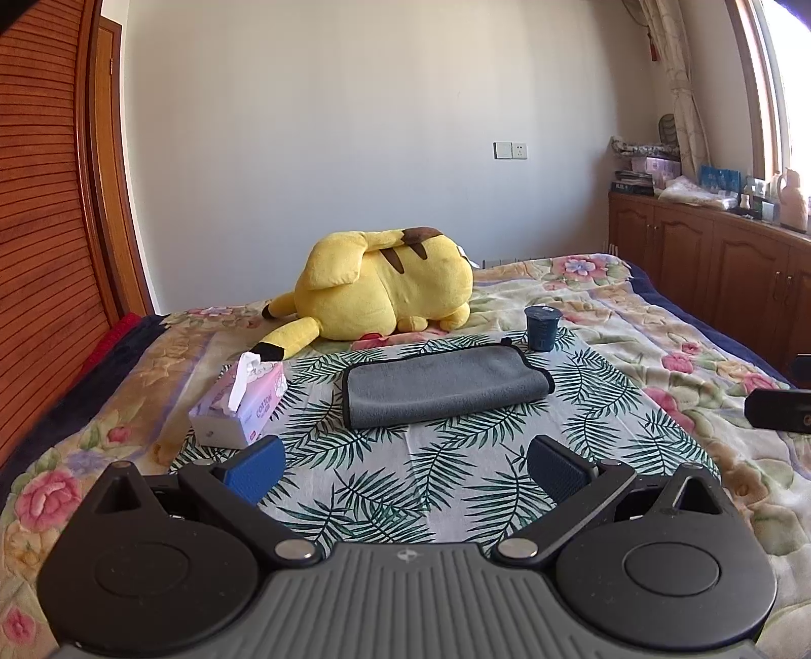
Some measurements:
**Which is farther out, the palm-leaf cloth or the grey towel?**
The grey towel

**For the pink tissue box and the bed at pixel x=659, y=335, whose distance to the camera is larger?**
The bed

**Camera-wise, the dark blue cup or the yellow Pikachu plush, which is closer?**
The dark blue cup

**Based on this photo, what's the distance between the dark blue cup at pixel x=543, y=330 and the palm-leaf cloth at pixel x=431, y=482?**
352 mm

